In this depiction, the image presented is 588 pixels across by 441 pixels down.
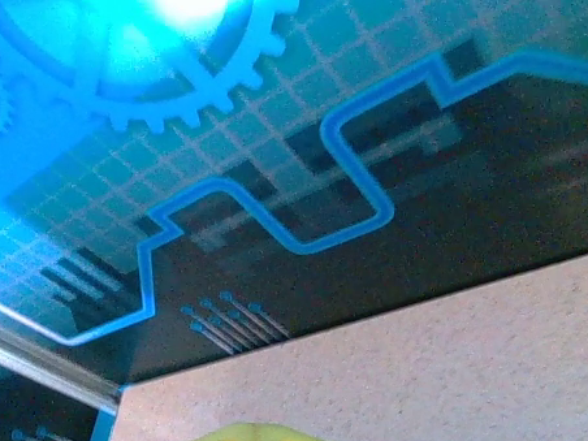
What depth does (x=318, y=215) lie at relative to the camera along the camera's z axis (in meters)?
0.55

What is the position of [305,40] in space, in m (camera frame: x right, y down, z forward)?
(0.008, -0.139, 0.408)

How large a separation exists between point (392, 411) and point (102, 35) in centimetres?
47.8

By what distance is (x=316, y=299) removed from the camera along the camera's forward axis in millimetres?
657

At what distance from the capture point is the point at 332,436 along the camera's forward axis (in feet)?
1.88

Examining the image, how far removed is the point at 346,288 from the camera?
2.077 feet

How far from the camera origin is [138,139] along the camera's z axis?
488 mm

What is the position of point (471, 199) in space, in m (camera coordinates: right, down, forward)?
(0.172, -0.019, 0.514)

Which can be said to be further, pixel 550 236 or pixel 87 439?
pixel 87 439

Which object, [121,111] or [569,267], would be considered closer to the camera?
[121,111]

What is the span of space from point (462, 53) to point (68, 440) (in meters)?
0.85

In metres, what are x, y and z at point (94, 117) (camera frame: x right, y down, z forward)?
(-0.187, -0.096, 0.471)

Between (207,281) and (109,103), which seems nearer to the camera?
(109,103)

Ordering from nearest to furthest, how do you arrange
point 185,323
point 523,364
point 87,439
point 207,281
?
point 523,364, point 207,281, point 185,323, point 87,439

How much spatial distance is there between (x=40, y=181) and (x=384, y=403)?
457mm

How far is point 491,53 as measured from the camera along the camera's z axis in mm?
406

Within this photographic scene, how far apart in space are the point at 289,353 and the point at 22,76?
18.80 inches

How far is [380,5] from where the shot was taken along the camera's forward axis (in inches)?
15.17

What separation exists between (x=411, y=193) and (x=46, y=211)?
0.41 meters

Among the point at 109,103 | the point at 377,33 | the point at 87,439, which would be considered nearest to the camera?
the point at 377,33

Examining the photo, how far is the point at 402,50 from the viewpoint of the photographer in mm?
408

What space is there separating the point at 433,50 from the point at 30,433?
0.83m

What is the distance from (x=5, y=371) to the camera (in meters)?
0.80
